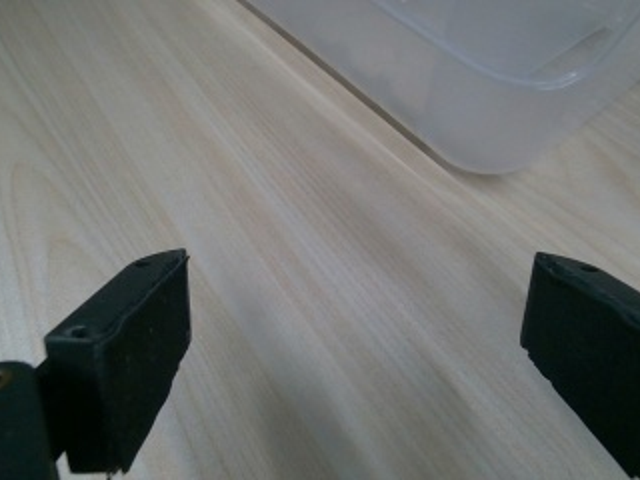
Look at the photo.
Between point x=263, y=453 and point x=565, y=91, what's the distance, in centimeters? Round it.
=> Around 13 centimeters, point to point.
Between the table at x=19, y=129 and point x=323, y=245, what's the distance, in centimeters? Round it.
=> Around 14 centimeters, point to point.
Between point x=445, y=101 and point x=637, y=361, what's the distance, in centimeters? Round it.
=> Around 9 centimeters, point to point.
Between point x=55, y=389 and point x=363, y=43, what's the distance, in centimeters? Round it.
=> Around 14 centimeters, point to point.
How far does the table at x=19, y=129 lie from the point of view of this shot, in centimeters? Round it.
=> The table at x=19, y=129 sits about 18 centimeters away.
